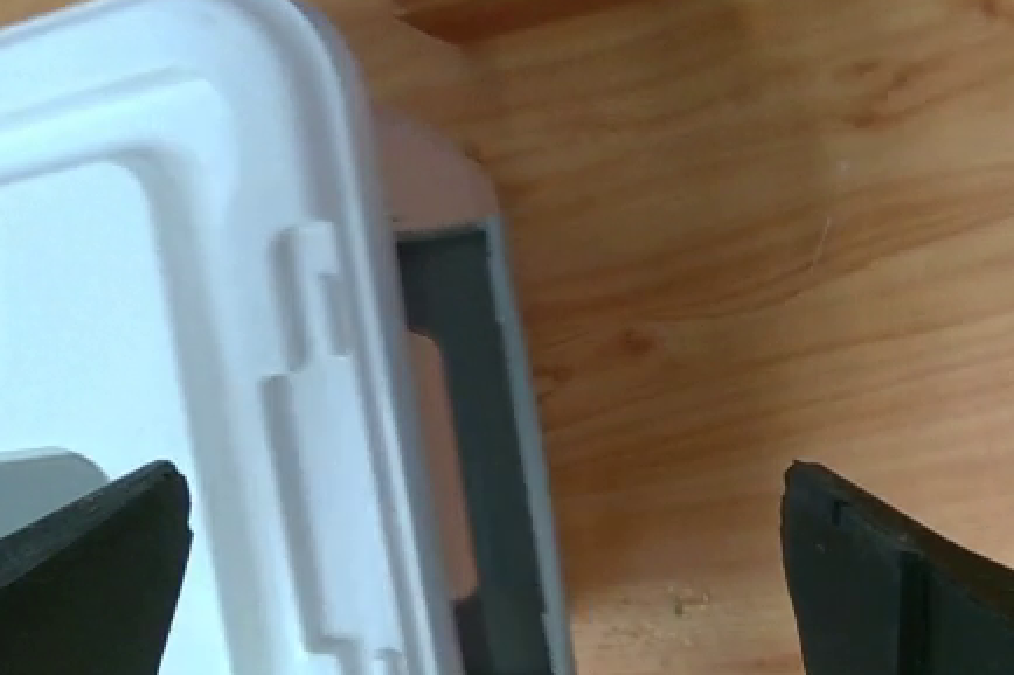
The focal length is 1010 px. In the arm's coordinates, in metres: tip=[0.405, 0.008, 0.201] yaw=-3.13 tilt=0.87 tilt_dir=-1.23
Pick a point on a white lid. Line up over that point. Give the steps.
White lid: at (12, 251)
Spot straight below the gripper: (710, 386)
Gap right in the picture ≈ -0.116 m
Gap up in the picture ≈ 0.037 m
Picture right, in the arm's axes = (cos(yaw), sin(yaw)) = (cos(-3.13), sin(-3.13)) = (-1.000, -0.012)
Picture up, in the arm's axes = (-sin(yaw), cos(yaw)) = (0.012, -1.000)
Move = gap right * picture right + gap up * picture up = -0.116 * (-1.000, -0.012) + 0.037 * (0.012, -1.000) = (0.116, -0.036) m
New position = tip + move = (0.405, 0.008) + (0.116, -0.036) = (0.521, -0.028) m
Distance to move = sqrt(0.116^2 + (-0.036)^2) = 0.121 m
Lined up already (within 0.02 m)? 0.121 >= 0.02, so no
